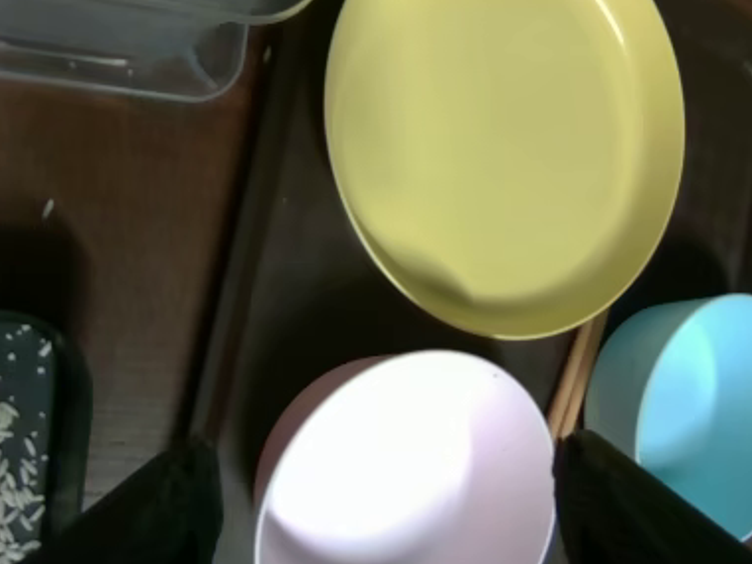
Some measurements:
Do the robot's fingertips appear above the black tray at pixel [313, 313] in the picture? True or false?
false

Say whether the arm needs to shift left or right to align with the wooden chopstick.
right

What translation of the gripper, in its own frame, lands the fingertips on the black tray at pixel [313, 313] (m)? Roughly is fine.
left by 0.03 meters / down by 0.07 meters / forward by 0.14 meters

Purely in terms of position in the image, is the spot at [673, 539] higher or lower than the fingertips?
lower

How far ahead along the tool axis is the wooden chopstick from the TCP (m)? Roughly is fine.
0.18 meters

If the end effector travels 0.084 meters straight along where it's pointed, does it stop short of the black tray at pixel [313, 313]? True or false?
true

